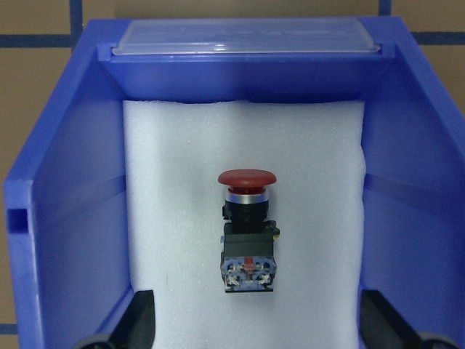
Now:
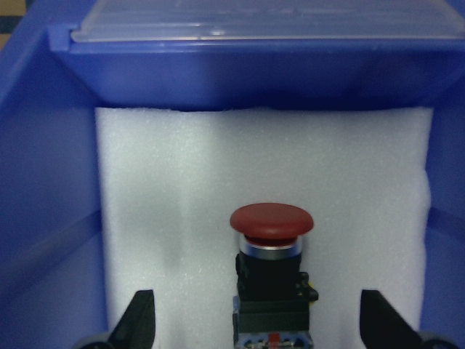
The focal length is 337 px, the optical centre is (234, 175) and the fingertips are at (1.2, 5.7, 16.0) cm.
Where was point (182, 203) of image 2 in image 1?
[184, 169]
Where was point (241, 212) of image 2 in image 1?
[226, 173]
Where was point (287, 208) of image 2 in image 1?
[259, 171]
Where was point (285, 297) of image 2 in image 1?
[257, 231]
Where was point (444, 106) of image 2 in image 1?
[372, 100]
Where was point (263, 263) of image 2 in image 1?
[240, 206]
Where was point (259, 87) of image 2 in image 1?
[238, 86]
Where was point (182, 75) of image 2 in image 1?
[185, 78]
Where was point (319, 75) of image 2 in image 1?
[279, 78]
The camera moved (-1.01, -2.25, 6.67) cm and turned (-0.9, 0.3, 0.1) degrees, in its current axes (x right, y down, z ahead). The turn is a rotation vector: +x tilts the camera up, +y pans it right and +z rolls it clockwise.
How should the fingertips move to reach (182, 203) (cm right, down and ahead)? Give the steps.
In image 1: (184, 169)
Lens distortion: small
With the camera's turn undone = (184, 169) rotated by (0.9, -0.3, -0.1) degrees = (182, 164)
Parallax in y = 164 − 203 = -39 px
Pixels from centre = 164 − 175 = -11 px
Depth = (focal length × move down − pixels from centre × move ahead) ÷ parallax = (337 × (-2.25) − (-11) × 6.67) ÷ (-39) = (-758.25 − (-73.37)) ÷ (-39) = -684.88 ÷ (-39) = 17.6 cm
Right of the camera = (x − centre x) × depth ÷ focal length = (182 − 234) × 17.6 ÷ 337 = -2.7 cm
Down from the camera = (y − centre y) × depth ÷ focal length = (203 − 175) × 17.6 ÷ 337 = 1.5 cm
Offset = (right, down, depth) − fingertips = (-2.7, 1.5, 17.6) − (1.2, 5.7, 16.0) = (-3.9, -4.2, 1.6) cm
Would closing now pinch that exact spot? no
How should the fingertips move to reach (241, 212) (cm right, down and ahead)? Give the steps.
In image 1: (226, 173)
Lens distortion: small
With the camera's turn undone = (226, 173) rotated by (0.9, -0.3, -0.1) degrees = (224, 168)
Parallax in y = 168 − 212 = -44 px
Pixels from centre = 168 − 175 = -7 px
Depth = (focal length × move down − pixels from centre × move ahead) ÷ parallax = (337 × (-2.25) − (-7) × 6.67) ÷ (-44) = (-758.25 − (-46.69)) ÷ (-44) = -711.56 ÷ (-44) = 16.2 cm
Right of the camera = (x − centre x) × depth ÷ focal length = (241 − 234) × 16.2 ÷ 337 = 0.3 cm
Down from the camera = (y − centre y) × depth ÷ focal length = (212 − 175) × 16.2 ÷ 337 = 1.8 cm
Offset = (right, down, depth) − fingertips = (0.3, 1.8, 16.2) − (1.2, 5.7, 16.0) = (-0.9, -3.9, 0.2) cm
Would closing now pinch that exact spot? no
